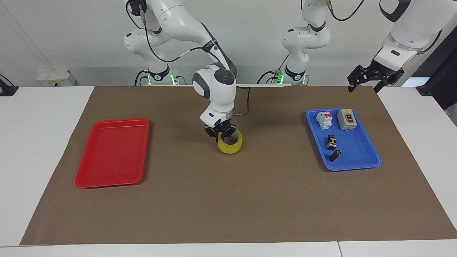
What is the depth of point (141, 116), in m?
1.11
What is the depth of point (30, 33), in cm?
157.2
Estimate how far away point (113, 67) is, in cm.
185.1
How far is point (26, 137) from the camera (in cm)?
101.9
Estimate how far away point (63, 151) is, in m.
0.98
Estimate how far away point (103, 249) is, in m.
0.76
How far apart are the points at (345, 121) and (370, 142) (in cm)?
14.3
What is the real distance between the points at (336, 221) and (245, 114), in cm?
61.3
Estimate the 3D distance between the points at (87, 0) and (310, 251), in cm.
186.8
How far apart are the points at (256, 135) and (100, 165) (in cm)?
70.6
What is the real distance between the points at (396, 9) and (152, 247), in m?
1.01
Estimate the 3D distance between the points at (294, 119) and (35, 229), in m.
1.16
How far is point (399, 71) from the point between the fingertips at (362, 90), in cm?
11.3
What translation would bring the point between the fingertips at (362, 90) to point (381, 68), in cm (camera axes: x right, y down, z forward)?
-2.2, -4.1, -12.5
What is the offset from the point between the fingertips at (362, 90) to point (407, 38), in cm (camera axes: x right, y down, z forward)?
-2.1, -9.0, -21.4
